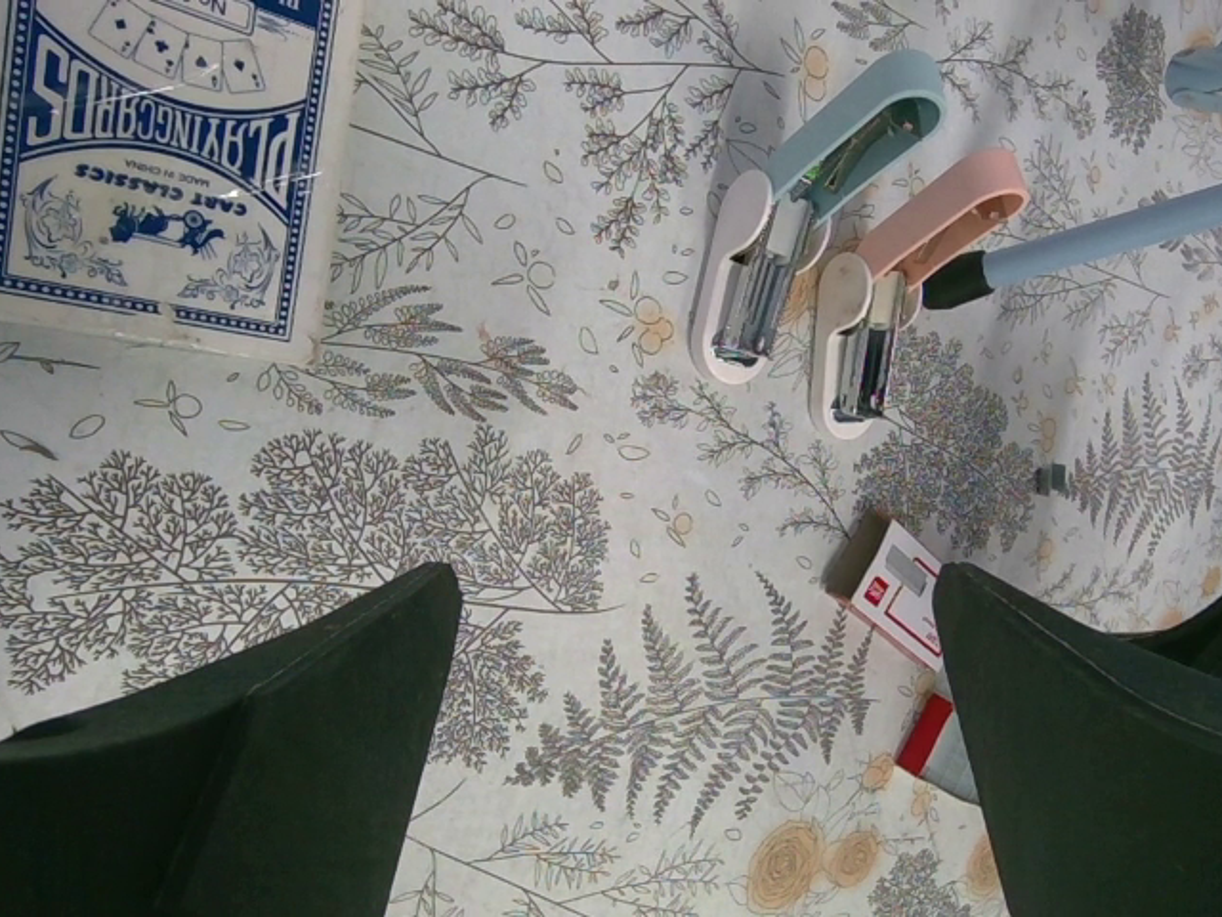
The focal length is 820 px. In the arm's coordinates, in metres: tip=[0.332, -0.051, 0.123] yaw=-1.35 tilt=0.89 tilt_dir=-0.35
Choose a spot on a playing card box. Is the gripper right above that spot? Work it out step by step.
Playing card box: pixel (144, 230)
Going straight down, the gripper lands at: (490, 480)
Offset right in the picture ≈ -0.079 m
Offset up in the picture ≈ 0.063 m
Picture right, in the arm's axes = (cos(yaw), sin(yaw)) = (cos(-1.35), sin(-1.35)) = (0.219, -0.976)
Picture up, in the arm's axes = (-sin(yaw), cos(yaw)) = (0.976, 0.219)
Move = offset right · picture right + offset up · picture up = -0.079 · (0.219, -0.976) + 0.063 · (0.976, 0.219) = (0.044, 0.091) m
Goal = tip + move = (0.332, -0.051) + (0.044, 0.091) = (0.376, 0.040) m
Distance to move = √(0.044² + 0.091²) = 0.101 m
Lined up (within 0.02 m)? 0.101 ≥ 0.02, so no
